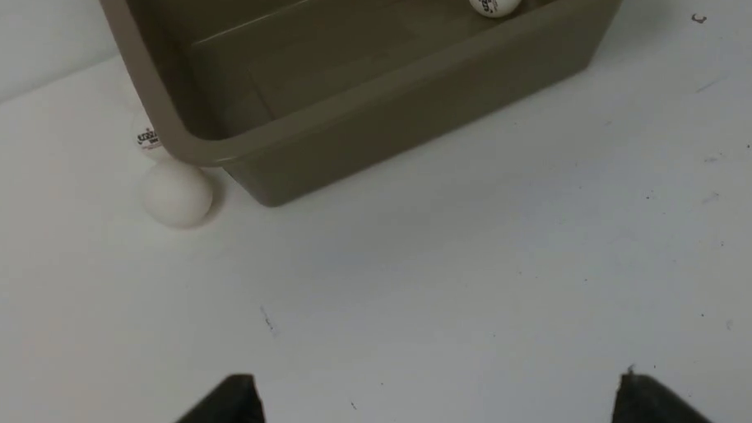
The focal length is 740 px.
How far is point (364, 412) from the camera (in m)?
0.390
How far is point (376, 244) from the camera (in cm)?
44.9
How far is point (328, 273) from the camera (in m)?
0.438
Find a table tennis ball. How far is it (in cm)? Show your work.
Location: (176, 192)
Edges: (143, 179), (211, 210)
Apparent span = √((211 − 143)² + (210 − 179)²) = 75 px
Physical span ≈ 4.2 cm
Depth = focal length × physical span ÷ apparent span = 740 × 4.2 ÷ 75 = 41.4 cm
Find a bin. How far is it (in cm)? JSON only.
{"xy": [417, 118], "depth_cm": 43.9}
